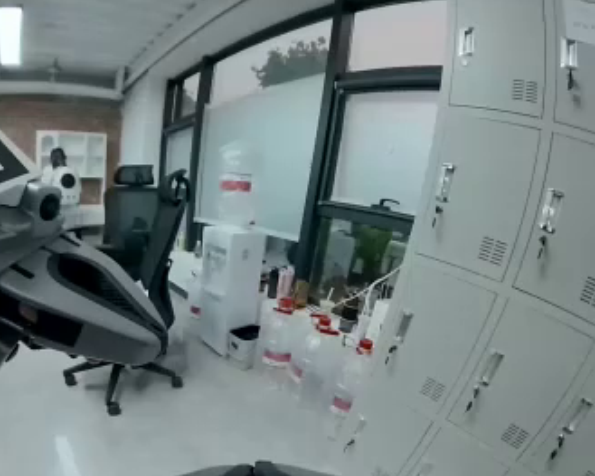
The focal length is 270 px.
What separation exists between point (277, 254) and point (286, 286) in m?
0.513

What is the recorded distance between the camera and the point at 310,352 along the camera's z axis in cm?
136.7

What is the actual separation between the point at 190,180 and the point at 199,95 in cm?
98.1

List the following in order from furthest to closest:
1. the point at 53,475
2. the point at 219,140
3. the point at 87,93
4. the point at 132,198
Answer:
the point at 87,93 → the point at 219,140 → the point at 132,198 → the point at 53,475

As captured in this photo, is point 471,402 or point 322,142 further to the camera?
point 322,142

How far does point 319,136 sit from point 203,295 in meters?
1.379

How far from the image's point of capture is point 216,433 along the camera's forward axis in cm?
103.7

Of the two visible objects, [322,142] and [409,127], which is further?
[322,142]

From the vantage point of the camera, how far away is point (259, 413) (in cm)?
123.9

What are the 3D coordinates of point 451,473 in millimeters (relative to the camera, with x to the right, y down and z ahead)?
(574, 742, 664)

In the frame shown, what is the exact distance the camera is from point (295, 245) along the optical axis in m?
2.198

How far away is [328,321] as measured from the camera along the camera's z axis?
1.443 metres

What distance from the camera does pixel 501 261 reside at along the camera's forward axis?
0.702 meters

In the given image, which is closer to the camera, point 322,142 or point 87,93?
point 322,142

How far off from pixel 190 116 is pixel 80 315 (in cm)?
363.3

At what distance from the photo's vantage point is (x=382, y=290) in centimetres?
164.3

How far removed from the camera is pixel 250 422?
3.810 feet

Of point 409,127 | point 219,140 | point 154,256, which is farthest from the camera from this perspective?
point 219,140

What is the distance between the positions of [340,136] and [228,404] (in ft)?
6.148

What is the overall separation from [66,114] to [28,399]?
425.5 centimetres

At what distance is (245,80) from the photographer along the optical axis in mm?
2655

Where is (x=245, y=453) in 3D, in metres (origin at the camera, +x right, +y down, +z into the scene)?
(-0.215, 0.949, 0.954)

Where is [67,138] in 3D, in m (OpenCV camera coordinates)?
(-3.301, -1.757, 3.411)
